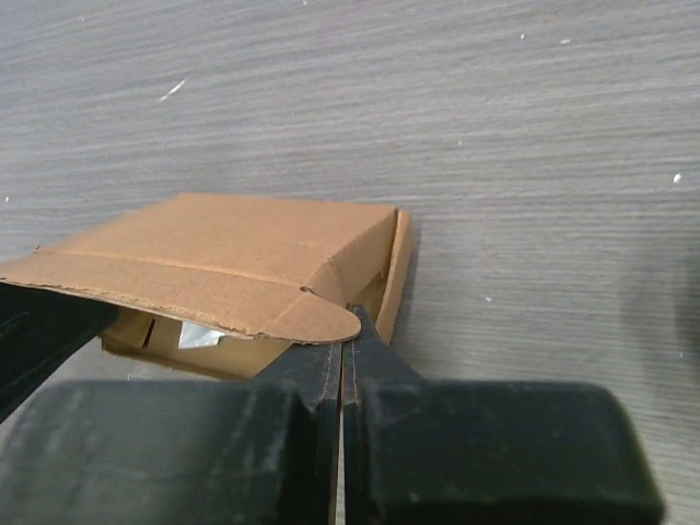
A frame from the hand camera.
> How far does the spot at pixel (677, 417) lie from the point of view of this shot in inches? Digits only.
5.7
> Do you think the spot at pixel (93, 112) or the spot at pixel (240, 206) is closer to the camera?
spot at pixel (240, 206)
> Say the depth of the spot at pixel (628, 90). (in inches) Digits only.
7.6
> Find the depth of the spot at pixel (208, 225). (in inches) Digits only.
6.8
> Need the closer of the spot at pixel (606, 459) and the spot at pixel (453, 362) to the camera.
spot at pixel (606, 459)
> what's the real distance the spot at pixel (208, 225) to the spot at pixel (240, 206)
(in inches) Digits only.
1.2
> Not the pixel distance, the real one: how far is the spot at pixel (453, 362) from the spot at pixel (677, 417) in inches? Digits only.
3.1
